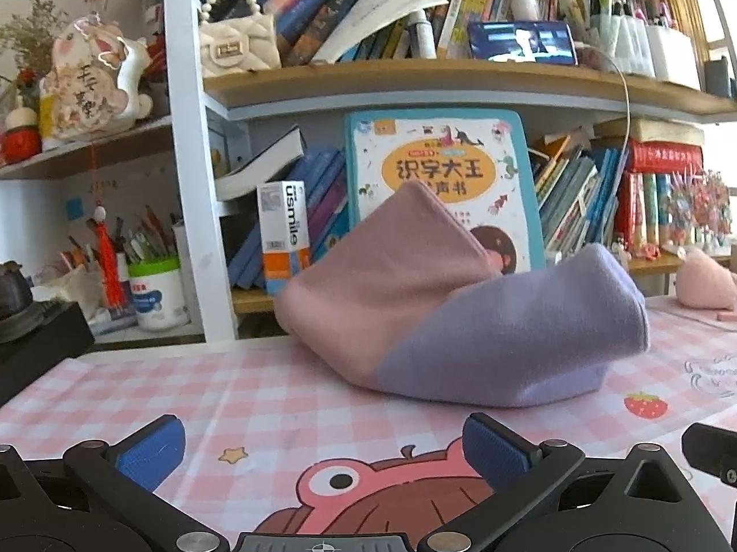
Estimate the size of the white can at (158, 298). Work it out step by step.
Real size ≈ 9.9 cm
Edges: (152, 261), (164, 330)
Size in pixels = √((164 - 152)² + (330 - 261)²) = 70 px
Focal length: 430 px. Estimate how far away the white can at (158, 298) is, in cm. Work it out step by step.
Distance from the camera = focal length × real size / size in pixels = 430 × 9.9 / 70 = 60.8 cm
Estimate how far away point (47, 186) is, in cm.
71.2
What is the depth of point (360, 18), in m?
0.408
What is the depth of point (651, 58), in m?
0.407
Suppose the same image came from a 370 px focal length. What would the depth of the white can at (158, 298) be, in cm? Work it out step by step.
Distance from the camera = focal length × real size / size in pixels = 370 × 9.9 / 70 = 52.3 cm
